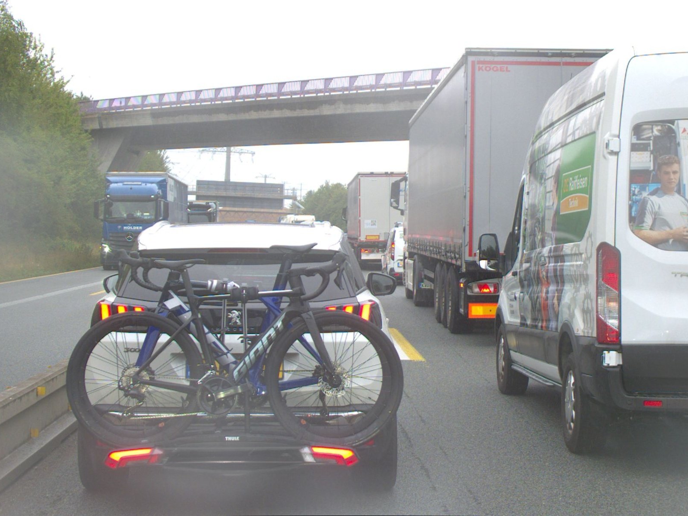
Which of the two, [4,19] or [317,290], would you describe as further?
[4,19]

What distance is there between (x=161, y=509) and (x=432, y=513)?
1.31 meters

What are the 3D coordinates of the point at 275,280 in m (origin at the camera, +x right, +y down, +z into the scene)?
(-0.33, 0.11, 7.20)

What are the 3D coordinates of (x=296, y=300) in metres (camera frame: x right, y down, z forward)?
(-0.23, 0.21, 7.27)

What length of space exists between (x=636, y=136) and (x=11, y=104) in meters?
57.8

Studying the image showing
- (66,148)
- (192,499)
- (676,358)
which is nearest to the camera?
(192,499)

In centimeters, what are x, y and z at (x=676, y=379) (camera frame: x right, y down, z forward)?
(197, 72, 876)

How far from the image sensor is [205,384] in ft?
23.4

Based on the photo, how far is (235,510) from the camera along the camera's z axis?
707cm

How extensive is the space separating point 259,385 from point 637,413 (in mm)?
2798

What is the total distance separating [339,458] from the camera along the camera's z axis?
23.4 ft

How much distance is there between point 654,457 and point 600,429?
0.37 metres

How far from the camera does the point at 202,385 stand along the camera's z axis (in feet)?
24.3

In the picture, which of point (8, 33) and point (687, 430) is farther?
point (8, 33)

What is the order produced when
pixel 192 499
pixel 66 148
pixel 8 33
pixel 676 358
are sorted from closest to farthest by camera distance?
pixel 192 499 < pixel 676 358 < pixel 8 33 < pixel 66 148

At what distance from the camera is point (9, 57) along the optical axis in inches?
2575

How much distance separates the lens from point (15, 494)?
766 centimetres

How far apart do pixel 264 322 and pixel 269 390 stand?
413 mm

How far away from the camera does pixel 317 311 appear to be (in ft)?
23.7

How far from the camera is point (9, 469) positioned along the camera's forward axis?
27.4ft

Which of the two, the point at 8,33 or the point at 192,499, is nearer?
the point at 192,499

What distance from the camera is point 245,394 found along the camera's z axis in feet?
23.3

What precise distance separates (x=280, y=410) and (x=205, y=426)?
0.37 metres
